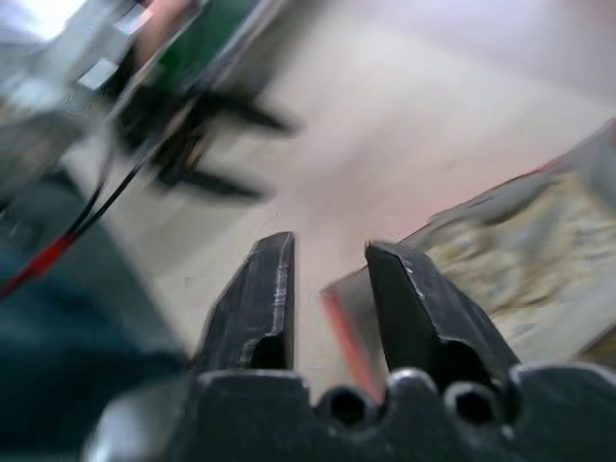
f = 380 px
* **real distance pixel (483, 267) to pixel (397, 255):** 15.6 cm.
* **real distance pixel (456, 336) to pixel (449, 264):** 16.6 cm.
* **real distance pixel (508, 348) to pixel (469, 307):** 0.9 cm.
* **estimated depth of pixel (449, 264):** 21.9 cm.
* **depth to pixel (469, 307):** 7.1 cm.
* **pixel (456, 336) range from camera:** 6.4 cm.
